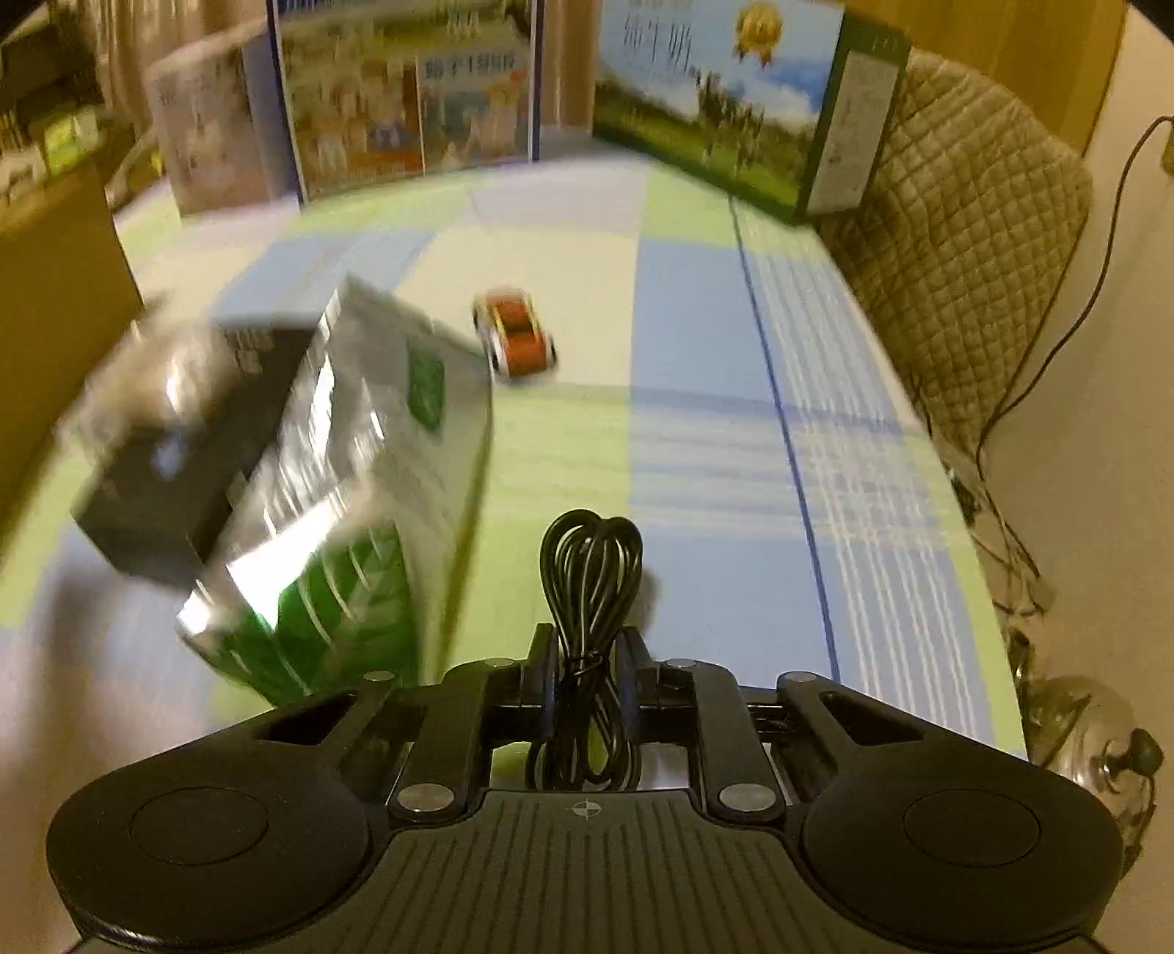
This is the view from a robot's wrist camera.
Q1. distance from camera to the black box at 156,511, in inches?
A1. 6.0 in from the camera.

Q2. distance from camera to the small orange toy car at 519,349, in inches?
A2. 9.9 in from the camera.

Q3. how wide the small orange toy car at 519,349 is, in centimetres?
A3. Around 2.8 cm, I'd say.

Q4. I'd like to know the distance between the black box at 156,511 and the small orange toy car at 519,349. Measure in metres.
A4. It comes to 0.174 m.

